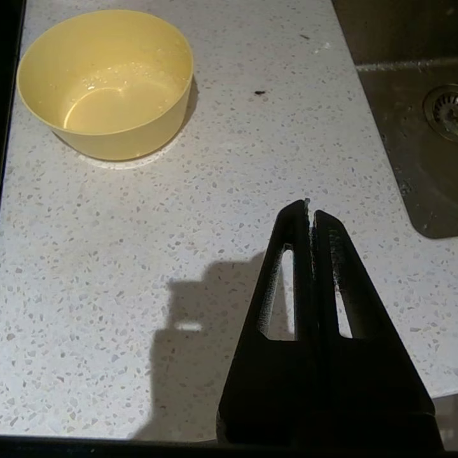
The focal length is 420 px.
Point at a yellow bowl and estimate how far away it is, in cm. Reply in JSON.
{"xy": [106, 83], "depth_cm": 34.8}
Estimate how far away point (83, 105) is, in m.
0.342
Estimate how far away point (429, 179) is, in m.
0.584
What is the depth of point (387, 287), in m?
0.287
